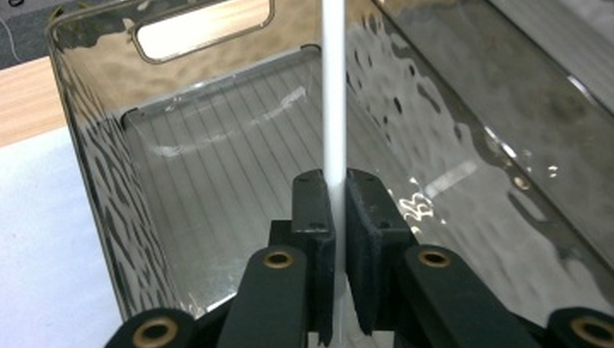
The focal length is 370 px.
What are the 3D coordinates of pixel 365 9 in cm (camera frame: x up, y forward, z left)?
(8.8, 19.9, -3.2)

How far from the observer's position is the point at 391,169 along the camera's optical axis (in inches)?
8.86

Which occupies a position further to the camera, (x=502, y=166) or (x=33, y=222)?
(x=33, y=222)

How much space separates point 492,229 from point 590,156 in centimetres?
5.6

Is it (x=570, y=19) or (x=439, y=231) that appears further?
(x=570, y=19)

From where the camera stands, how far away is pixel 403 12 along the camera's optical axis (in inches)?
10.02

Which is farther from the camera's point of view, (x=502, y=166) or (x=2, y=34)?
(x=2, y=34)

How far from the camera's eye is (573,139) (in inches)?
6.87

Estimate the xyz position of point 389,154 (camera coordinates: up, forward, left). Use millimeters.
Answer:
(12, 230, -51)

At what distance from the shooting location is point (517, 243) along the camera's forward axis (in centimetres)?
16.1

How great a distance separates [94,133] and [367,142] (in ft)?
0.497

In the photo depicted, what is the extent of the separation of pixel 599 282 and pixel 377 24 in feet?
0.487

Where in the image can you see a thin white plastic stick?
(333, 79)

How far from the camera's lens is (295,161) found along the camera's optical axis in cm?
22.8

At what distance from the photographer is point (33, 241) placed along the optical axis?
205 mm

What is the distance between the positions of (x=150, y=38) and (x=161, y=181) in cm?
8.3

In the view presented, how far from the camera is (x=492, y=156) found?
0.510 feet

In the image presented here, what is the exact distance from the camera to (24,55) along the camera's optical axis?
3.869 ft
